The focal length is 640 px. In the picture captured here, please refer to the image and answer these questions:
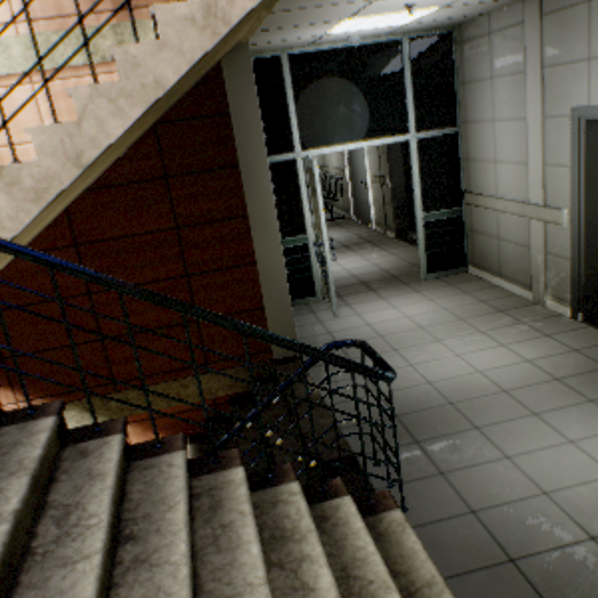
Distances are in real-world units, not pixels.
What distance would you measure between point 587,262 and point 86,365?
536 centimetres

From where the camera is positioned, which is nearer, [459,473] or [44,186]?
[44,186]

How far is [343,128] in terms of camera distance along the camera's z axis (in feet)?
28.5

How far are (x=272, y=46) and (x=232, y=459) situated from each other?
5670 millimetres

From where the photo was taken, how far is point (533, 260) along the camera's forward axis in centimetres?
755

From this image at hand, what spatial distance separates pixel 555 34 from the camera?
650cm

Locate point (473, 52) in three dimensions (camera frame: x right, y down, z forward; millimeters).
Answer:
(2206, -3040, 8235)

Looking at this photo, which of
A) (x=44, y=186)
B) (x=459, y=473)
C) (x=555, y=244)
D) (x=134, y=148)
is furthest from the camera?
(x=555, y=244)

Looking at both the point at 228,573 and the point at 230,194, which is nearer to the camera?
the point at 228,573

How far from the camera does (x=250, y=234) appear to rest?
6781 millimetres

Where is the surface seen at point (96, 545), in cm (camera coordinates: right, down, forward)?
(-77, 95, 240)

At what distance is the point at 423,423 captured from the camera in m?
5.13

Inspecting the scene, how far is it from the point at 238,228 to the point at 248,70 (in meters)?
1.51

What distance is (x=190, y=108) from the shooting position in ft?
21.0

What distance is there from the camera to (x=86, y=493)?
2.79 m

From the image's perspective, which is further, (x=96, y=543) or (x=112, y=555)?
(x=112, y=555)

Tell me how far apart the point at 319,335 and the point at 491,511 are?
401 centimetres

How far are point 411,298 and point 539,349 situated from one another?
2576 millimetres

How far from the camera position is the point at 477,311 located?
764 cm

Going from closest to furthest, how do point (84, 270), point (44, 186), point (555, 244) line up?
point (84, 270) → point (44, 186) → point (555, 244)

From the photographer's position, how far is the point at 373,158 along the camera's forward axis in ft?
43.3

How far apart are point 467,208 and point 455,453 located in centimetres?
531

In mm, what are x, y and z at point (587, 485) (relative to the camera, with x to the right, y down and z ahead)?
(1869, 1217, 3978)
